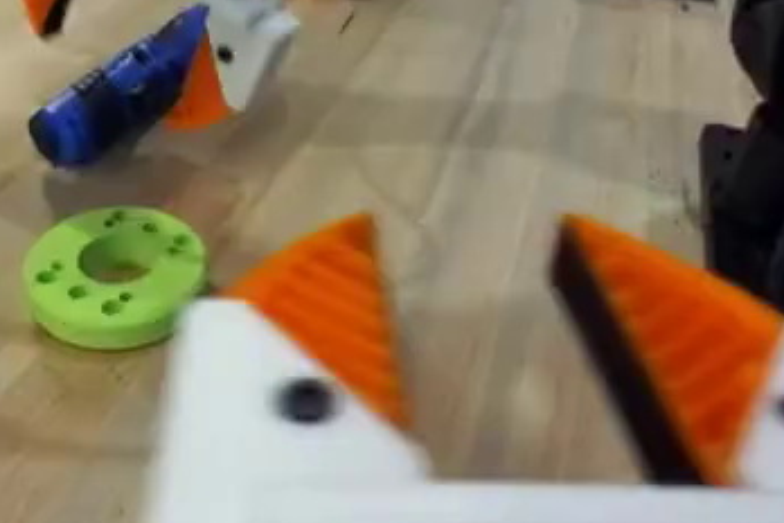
How far should the jaws open to grab the lime-green disc? [meters] Digits only. -> 0.084
Tell me the distance from the viewpoint to the lime-green disc. [meters] Digits only. -> 0.416
